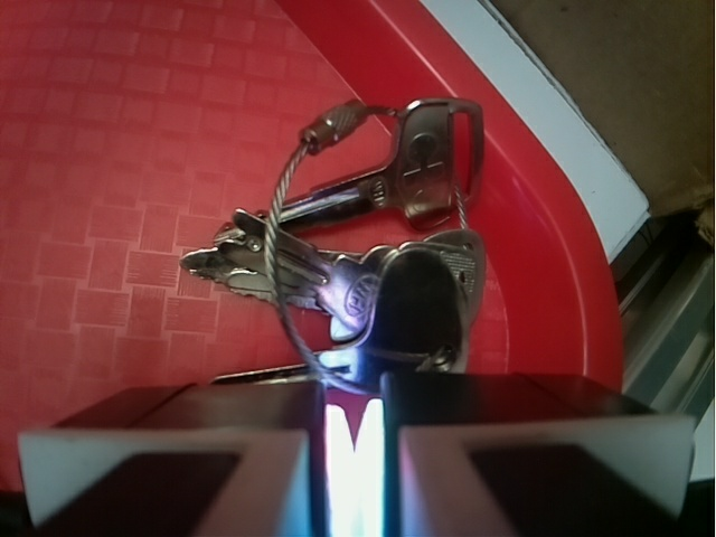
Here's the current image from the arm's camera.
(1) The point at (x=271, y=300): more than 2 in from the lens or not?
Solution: yes
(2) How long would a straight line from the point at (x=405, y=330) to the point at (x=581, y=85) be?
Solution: roughly 3.6 in
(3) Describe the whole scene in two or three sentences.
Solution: A bunch of metal keys on a twisted wire ring lies on a red surface with a woven-look pattern and a smooth raised rim. The two dark and pale jaws of a gripper come in from the bottom edge, with a bright glare between them. Beyond the rim at the right are a white edge, something brown and some grey metallic-looking parts.
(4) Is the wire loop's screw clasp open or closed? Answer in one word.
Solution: Closed
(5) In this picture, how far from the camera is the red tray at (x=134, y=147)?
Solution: roughly 3.0 in
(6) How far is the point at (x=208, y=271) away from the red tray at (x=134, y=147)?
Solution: roughly 1.2 in
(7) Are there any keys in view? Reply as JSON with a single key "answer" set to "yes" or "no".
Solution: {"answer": "yes"}
